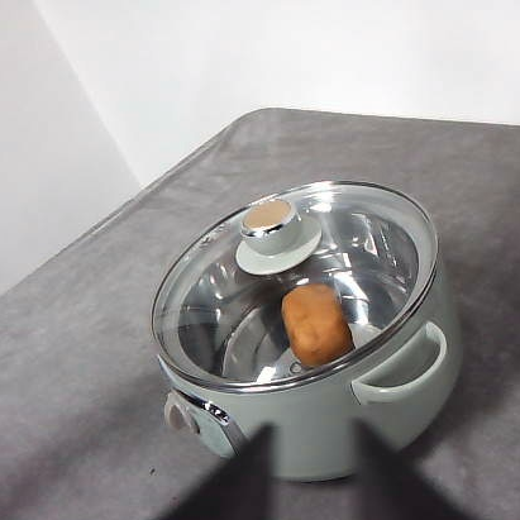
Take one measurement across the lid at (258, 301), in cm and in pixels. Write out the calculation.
Physical span ≈ 23.5 cm
Opposite edges: (158, 341), (434, 231)
Span in pixels = √((434 - 158)² + (341 - 231)²) = 297 px
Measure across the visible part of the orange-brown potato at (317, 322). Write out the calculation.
Physical span ≈ 4.9 cm
Opposite edges: (287, 334), (341, 313)
Span in pixels = √((341 - 287)² + (334 - 313)²) = 58 px
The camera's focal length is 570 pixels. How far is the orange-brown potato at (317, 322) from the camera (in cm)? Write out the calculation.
Distance = focal length · physical span / span in pixels = 570 · 4.9 / 58 = 48.2 cm
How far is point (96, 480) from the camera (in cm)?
54.5
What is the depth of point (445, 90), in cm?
81.4
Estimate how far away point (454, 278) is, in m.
0.59
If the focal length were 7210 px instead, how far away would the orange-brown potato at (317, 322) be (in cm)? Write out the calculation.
Distance = focal length · physical span / span in pixels = 7210 · 4.9 / 58 = 609.1 cm
